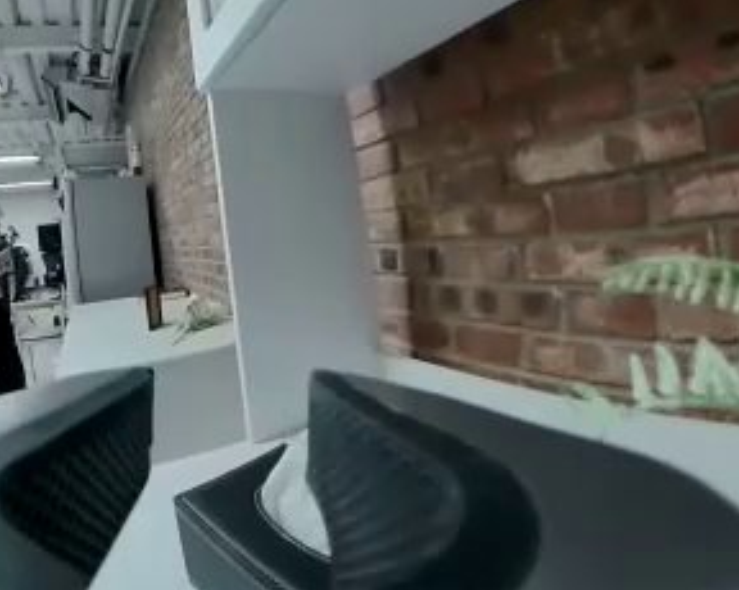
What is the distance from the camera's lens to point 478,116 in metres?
0.501

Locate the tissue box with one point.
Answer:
(239,547)

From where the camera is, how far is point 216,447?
1053mm

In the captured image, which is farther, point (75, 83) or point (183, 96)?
point (75, 83)

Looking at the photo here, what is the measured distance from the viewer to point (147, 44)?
70.86 inches

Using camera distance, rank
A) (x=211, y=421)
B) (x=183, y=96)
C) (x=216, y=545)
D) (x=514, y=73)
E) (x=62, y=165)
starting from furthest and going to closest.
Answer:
(x=62, y=165) > (x=183, y=96) > (x=211, y=421) > (x=514, y=73) > (x=216, y=545)

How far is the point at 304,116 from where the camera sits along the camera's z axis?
0.528 meters

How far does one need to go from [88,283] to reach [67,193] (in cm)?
56.7

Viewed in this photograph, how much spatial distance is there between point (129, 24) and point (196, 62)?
2.383 metres

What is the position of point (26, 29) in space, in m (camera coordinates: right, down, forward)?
(-2.361, -1.846, 1.587)

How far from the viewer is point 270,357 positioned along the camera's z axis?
53.2cm

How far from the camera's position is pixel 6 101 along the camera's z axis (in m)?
2.285

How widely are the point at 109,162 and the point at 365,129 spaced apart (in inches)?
104.65

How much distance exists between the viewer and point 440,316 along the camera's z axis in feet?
2.116

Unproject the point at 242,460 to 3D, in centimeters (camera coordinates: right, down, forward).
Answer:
(-14.9, 22.0, 49.0)

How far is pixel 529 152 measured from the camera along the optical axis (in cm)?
46.8

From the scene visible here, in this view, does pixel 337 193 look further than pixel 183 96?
No

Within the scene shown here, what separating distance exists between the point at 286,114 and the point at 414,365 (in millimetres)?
406
